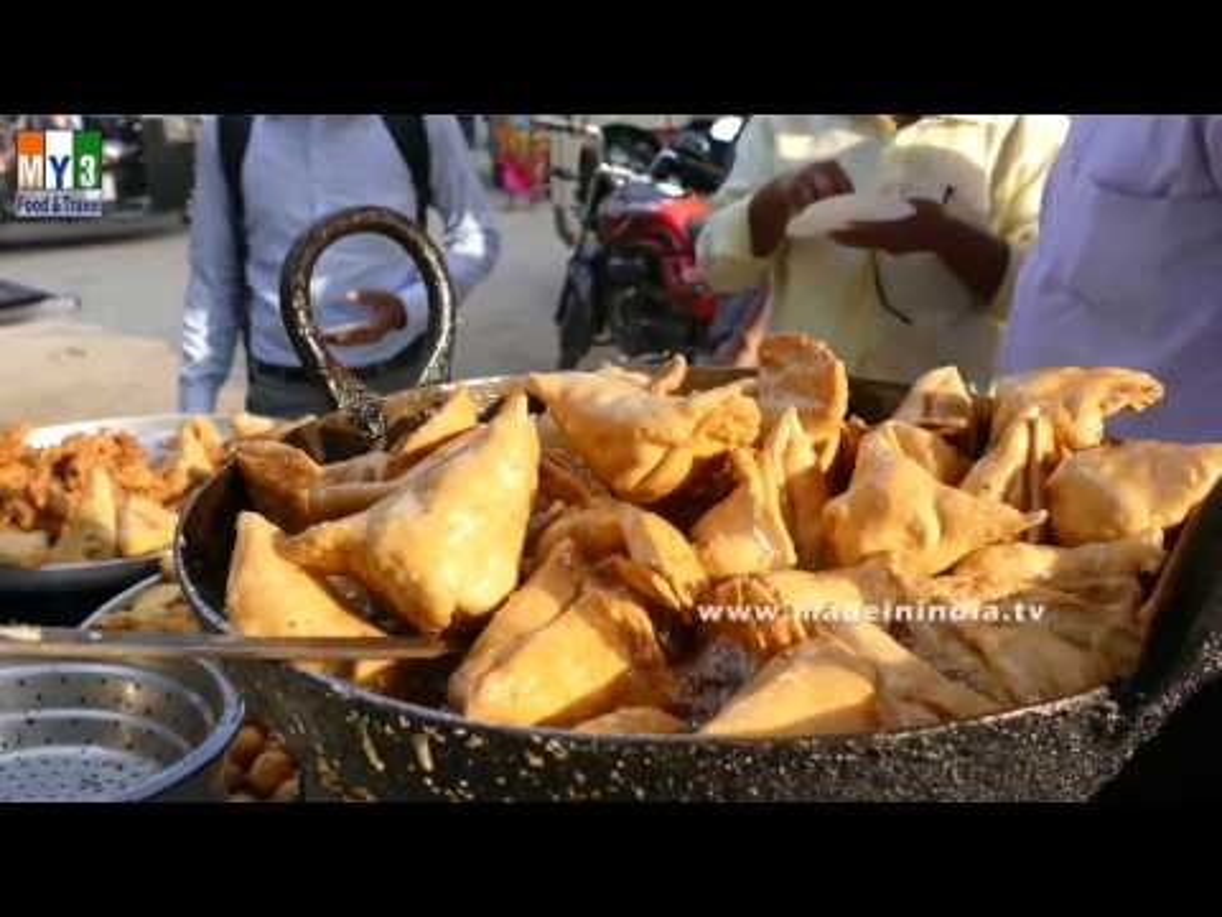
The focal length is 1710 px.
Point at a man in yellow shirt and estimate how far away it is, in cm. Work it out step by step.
Position in the image: (887, 261)
Opposite edges: (698, 243), (1037, 222)
Apparent size = sqrt((1037 - 698)**2 + (243 - 222)**2) = 340 px
Real size ~ 58.5 cm
Distance from the camera = focal length * real size / apparent size = 1710 * 58.5 / 340 = 294.2 cm
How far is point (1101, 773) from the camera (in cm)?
150.2
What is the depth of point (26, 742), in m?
1.957
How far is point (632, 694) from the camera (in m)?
1.582
